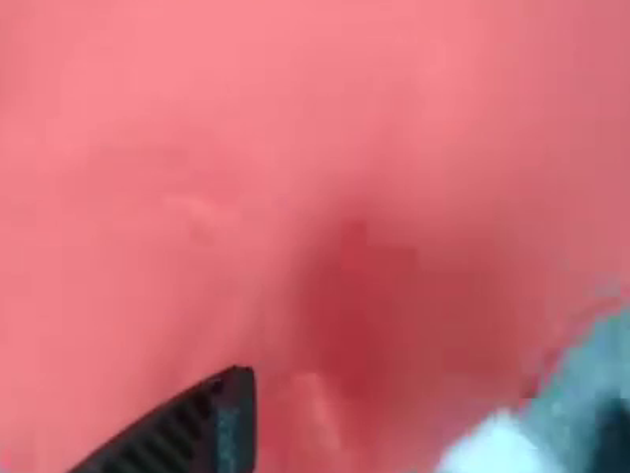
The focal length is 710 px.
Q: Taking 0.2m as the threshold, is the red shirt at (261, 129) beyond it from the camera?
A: nope
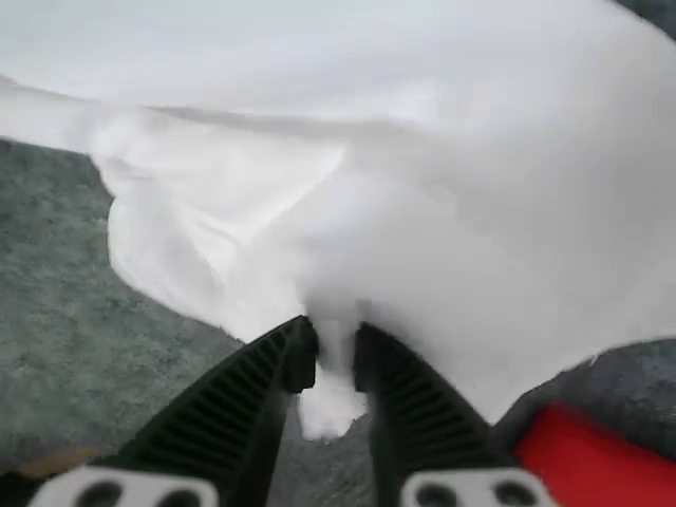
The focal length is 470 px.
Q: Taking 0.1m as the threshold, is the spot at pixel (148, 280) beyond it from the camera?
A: yep
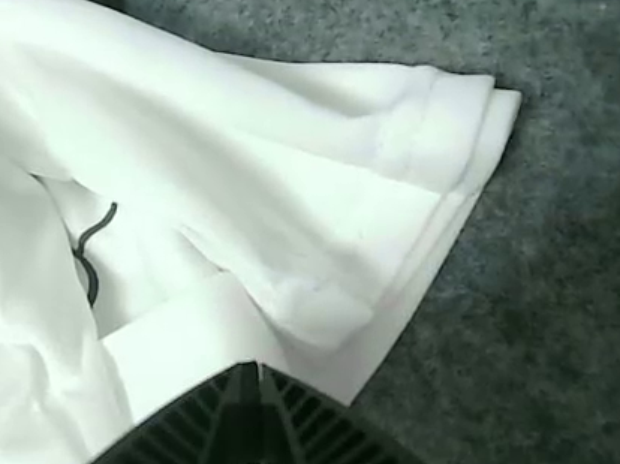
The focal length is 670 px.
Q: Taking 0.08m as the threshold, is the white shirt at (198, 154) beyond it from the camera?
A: yep
